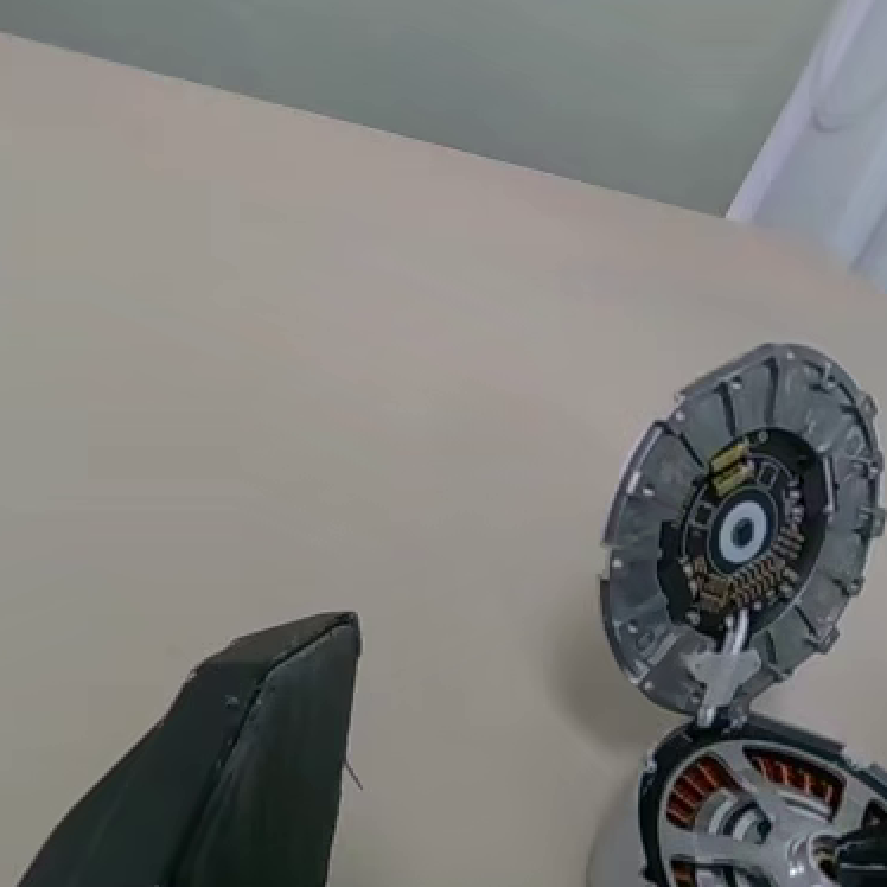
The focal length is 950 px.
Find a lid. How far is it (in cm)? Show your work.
Pixel: (745, 520)
Edges: (659, 703), (824, 357)
Apparent size = sqrt((824 - 659)^2 + (703 - 357)^2) = 383 px
Physical size: about 8.7 cm
Depth = focal length * physical size / apparent size = 950 * 8.7 / 383 = 21.6 cm
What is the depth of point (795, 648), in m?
0.234
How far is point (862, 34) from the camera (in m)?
1.048
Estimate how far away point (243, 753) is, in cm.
7.0
